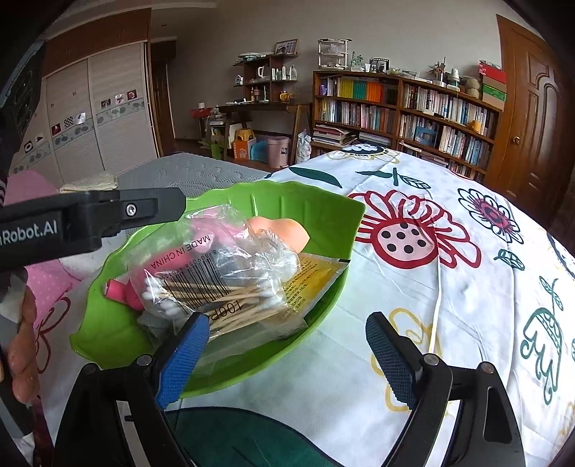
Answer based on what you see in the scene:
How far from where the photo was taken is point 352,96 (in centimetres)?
151.1

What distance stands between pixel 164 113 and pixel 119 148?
210.2 cm

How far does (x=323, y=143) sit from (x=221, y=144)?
4.893 feet

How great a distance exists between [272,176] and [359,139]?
1.71m

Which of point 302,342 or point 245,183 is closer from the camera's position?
point 302,342

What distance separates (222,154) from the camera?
8.535 ft

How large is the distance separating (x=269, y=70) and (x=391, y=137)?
59.06 inches

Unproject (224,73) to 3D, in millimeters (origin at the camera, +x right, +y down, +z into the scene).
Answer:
(-924, -2543, 2256)

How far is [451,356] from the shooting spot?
0.12 metres

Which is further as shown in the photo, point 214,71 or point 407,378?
point 214,71

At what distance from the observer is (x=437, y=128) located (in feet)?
3.94

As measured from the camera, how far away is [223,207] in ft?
0.42

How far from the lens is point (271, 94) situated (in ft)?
6.42

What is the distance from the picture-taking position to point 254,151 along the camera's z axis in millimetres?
2489

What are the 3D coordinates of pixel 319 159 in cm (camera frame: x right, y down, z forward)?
(5.6, -17.6, 38.7)

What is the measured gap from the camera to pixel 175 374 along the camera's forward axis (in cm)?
6.8

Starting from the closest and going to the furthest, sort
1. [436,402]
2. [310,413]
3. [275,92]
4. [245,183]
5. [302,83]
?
[436,402]
[310,413]
[245,183]
[302,83]
[275,92]

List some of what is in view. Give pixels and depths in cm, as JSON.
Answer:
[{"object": "orange sponge", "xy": [284, 230], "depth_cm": 17.5}, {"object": "yellow sachet", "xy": [313, 277], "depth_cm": 15.5}, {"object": "green leaf-shaped bowl", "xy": [323, 208], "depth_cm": 20.8}, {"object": "floral sheet", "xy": [467, 305], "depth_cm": 14.9}]
